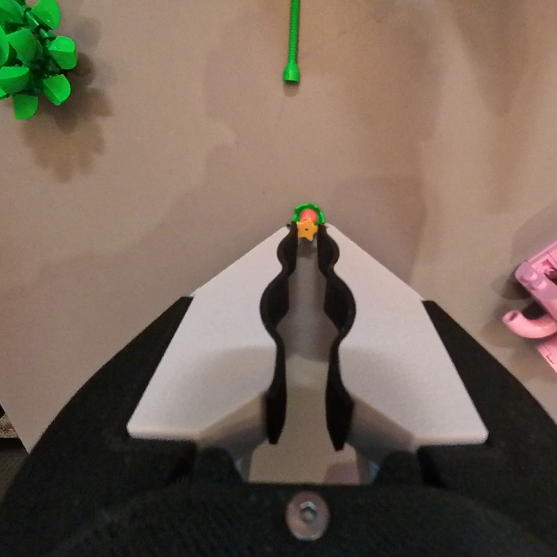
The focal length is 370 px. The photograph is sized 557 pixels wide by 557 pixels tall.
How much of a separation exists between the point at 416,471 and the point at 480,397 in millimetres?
21

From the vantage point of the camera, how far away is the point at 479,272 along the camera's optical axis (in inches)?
6.35

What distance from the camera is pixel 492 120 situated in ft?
0.447

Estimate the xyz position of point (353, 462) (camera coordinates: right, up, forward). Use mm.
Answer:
(46, -107, 220)

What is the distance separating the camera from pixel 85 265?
20.1 cm

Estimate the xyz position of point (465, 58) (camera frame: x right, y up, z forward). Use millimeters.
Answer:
(72, 85, 130)

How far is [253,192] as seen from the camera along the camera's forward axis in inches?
6.60

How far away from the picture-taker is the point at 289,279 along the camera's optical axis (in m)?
0.181

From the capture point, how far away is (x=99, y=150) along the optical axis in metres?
0.174

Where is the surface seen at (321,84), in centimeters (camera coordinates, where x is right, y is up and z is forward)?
(1.8, 7.9, 14.4)

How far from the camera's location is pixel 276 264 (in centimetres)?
10.8

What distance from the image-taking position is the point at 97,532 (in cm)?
5.2

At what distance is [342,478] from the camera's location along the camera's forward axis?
0.226 meters
